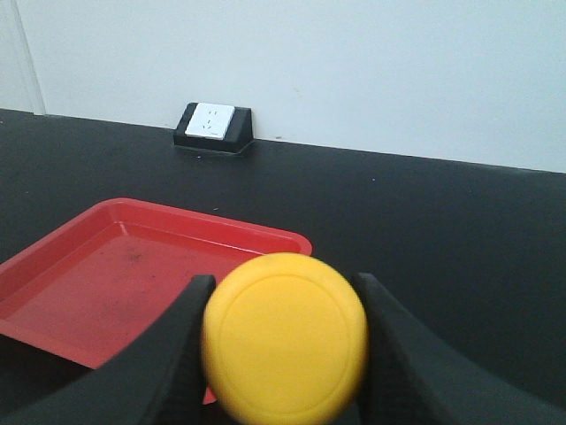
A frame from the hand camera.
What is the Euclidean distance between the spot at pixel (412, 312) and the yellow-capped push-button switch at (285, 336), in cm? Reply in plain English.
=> The straight-line distance between the spot at pixel (412, 312) and the yellow-capped push-button switch at (285, 336) is 43 centimeters.
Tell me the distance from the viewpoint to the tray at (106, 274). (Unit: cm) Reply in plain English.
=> Along the camera's viewing axis, the tray at (106, 274) is 55 centimeters out.
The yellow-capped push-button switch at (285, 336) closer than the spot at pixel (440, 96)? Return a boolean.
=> true
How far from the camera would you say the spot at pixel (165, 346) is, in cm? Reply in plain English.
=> Measured from the camera, the spot at pixel (165, 346) is 8 centimeters away.
